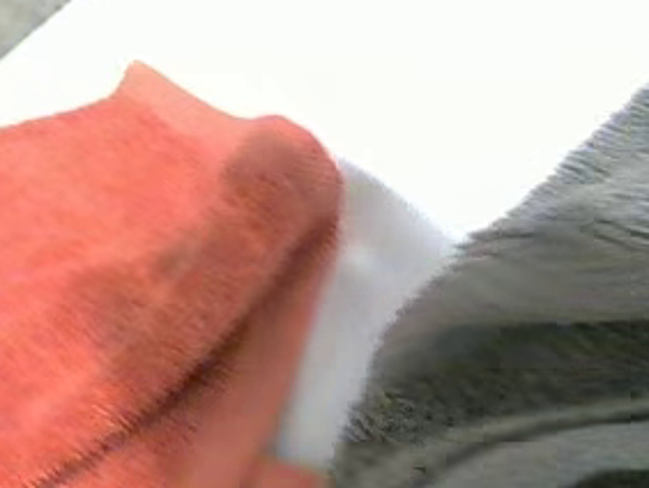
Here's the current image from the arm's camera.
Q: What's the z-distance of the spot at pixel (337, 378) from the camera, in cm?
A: Looks like 21.4 cm.
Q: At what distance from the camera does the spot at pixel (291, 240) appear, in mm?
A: The depth is 225 mm.
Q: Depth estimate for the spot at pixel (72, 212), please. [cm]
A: The spot at pixel (72, 212) sits about 29.6 cm away.
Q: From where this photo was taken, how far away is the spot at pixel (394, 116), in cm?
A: 28.6 cm from the camera.
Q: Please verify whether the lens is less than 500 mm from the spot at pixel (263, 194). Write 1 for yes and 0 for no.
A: 1
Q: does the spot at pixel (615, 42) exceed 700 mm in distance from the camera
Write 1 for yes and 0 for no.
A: 0
